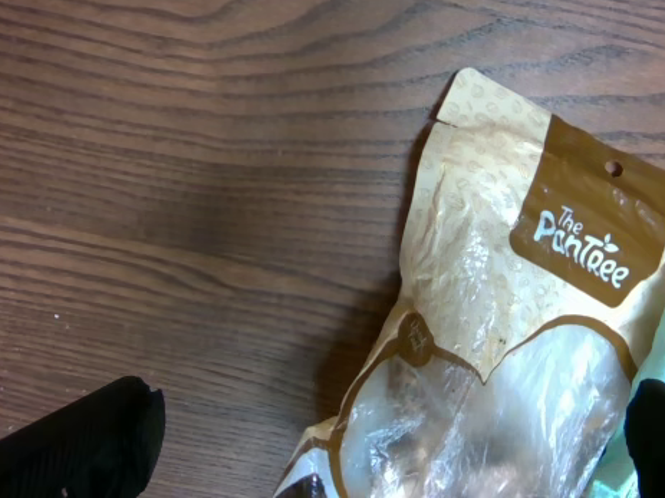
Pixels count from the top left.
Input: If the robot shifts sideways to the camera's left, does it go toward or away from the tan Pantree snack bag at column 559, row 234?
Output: away from
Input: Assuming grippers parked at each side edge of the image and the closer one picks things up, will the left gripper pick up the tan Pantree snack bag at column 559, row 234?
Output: no
